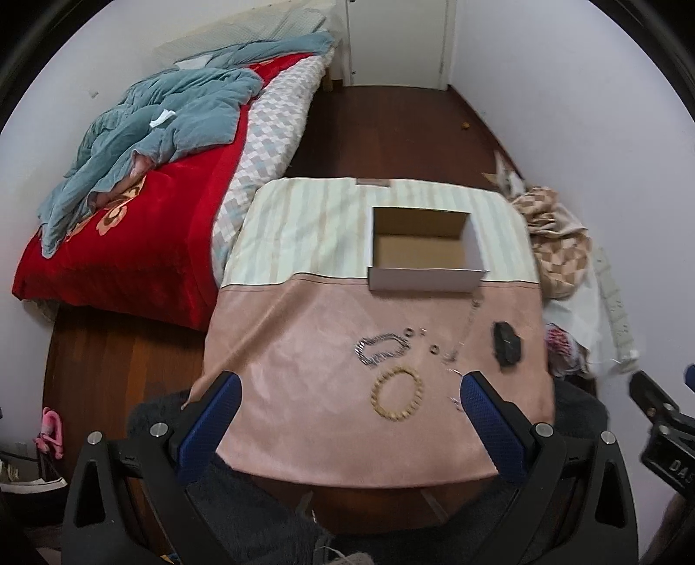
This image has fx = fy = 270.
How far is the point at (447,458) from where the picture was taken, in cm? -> It's roughly 30.6 cm from the lens.
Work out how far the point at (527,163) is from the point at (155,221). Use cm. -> My estimate is 154.5 cm.
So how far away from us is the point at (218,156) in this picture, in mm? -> 558 mm from the camera.
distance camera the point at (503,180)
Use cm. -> The camera is 85.9 cm from the point at (503,180).
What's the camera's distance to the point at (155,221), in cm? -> 46.0 cm from the camera.
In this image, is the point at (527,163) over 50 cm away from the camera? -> yes
